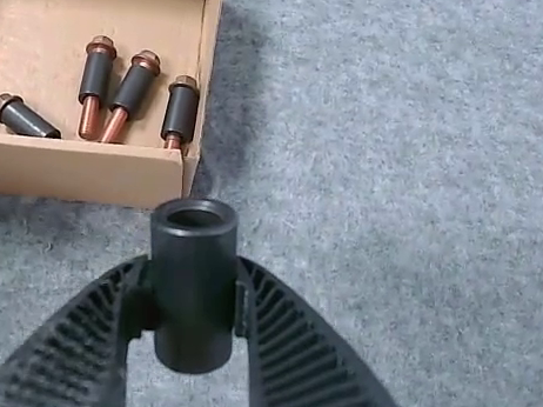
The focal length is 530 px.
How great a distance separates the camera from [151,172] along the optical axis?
276 millimetres

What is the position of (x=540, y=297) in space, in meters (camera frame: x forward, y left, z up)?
(0.328, -0.154, -0.054)

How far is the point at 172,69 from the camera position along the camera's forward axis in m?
0.36

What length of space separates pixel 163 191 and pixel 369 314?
5.33 inches

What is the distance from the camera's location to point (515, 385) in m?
0.31

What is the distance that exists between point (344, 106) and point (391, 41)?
0.07 metres

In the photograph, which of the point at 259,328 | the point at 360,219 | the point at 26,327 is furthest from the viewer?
the point at 360,219

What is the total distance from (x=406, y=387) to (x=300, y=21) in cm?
25.3

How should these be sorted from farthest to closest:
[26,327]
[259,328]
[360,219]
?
[360,219], [26,327], [259,328]

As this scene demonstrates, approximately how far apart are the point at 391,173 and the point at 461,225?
5.1 centimetres

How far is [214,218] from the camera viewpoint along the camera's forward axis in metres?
0.13

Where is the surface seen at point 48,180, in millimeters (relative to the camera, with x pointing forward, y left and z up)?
(291, 125, 13)

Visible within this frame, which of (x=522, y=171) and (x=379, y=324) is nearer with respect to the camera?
(x=379, y=324)

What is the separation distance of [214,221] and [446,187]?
24.9 centimetres

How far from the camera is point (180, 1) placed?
1.259 feet

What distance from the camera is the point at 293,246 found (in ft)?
1.05

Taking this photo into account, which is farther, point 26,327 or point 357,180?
point 357,180

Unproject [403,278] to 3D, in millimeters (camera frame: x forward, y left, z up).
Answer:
(322, -77, -43)

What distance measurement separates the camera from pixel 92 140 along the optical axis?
0.33m

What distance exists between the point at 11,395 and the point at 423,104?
0.34m

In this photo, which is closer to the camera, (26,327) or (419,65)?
(26,327)

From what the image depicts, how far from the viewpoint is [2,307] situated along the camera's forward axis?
0.935 ft

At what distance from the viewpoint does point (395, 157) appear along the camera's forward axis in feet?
1.16
